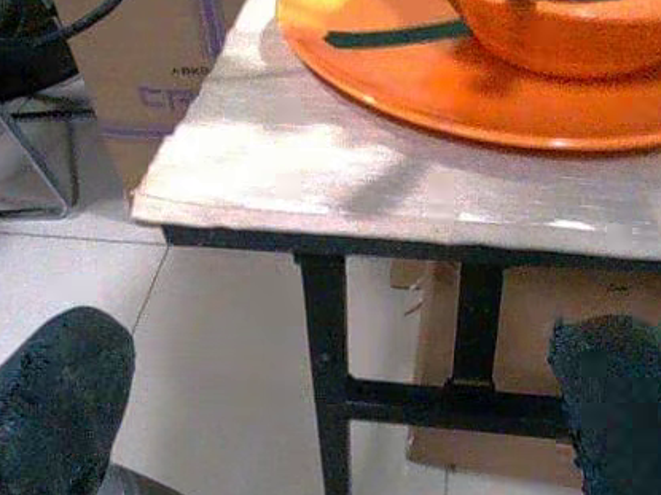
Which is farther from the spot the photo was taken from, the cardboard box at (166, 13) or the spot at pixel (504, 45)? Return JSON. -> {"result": "cardboard box at (166, 13)"}
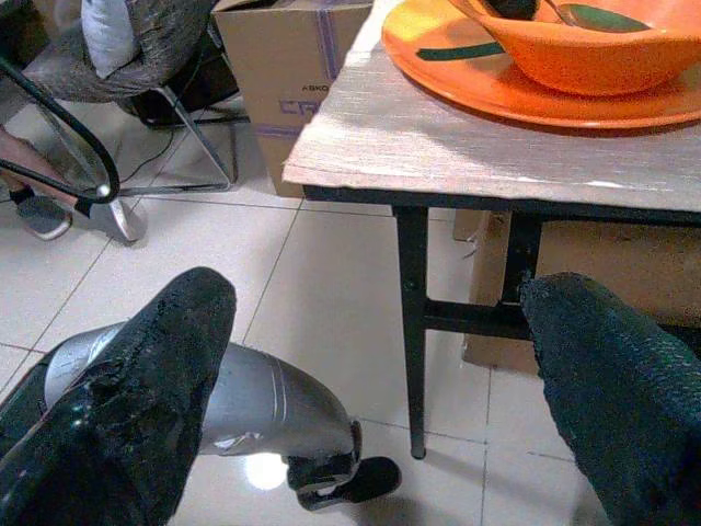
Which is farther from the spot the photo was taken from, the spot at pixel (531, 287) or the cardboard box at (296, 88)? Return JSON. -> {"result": "cardboard box at (296, 88)"}
